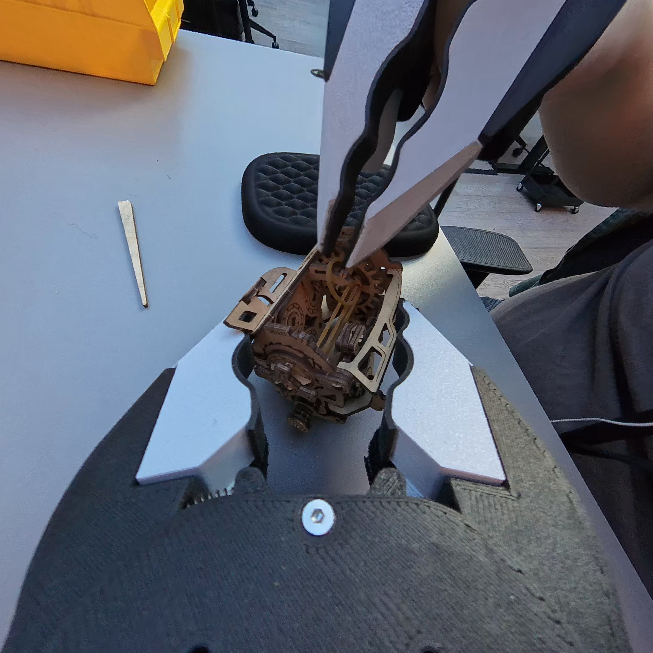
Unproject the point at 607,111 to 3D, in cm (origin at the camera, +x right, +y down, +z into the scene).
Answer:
(19.4, -14.9, 18.9)

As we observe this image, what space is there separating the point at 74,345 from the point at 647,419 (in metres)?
0.35

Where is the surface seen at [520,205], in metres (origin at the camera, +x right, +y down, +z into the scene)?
(1.282, -0.799, 1.810)

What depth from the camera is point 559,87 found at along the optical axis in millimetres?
172

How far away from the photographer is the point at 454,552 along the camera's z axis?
46 millimetres

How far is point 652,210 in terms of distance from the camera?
256 millimetres

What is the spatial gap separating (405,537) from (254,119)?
0.41 m

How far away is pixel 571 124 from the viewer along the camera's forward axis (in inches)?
7.94

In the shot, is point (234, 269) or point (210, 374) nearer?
point (210, 374)

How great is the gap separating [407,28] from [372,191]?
0.585 ft

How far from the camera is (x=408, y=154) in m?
0.10

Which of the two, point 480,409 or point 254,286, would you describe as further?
point 254,286

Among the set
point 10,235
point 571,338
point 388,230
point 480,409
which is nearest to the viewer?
point 480,409

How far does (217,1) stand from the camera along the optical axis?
4.344 feet

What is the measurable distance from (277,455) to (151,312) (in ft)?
0.39

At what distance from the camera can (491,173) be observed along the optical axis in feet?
6.52

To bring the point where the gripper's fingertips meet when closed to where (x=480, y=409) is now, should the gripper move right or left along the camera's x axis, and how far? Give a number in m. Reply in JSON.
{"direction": "right", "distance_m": 0.043}

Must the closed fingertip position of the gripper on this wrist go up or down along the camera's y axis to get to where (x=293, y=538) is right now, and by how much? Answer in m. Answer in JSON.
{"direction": "down", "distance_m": 0.051}

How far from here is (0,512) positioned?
0.12 m

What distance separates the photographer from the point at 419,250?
25.2 cm

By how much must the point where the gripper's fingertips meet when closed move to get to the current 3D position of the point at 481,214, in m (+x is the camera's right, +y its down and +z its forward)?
(0.944, -0.669, 1.519)

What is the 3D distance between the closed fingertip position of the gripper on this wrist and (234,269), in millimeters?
91

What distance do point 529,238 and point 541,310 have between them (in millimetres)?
1737

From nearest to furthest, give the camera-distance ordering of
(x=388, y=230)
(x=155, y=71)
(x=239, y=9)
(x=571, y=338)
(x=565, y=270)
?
(x=388, y=230) → (x=571, y=338) → (x=155, y=71) → (x=565, y=270) → (x=239, y=9)

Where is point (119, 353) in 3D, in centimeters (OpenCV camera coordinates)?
(-12.0, 1.6, 15.8)

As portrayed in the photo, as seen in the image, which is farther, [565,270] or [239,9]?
[239,9]

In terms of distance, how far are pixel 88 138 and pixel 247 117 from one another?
0.537 feet
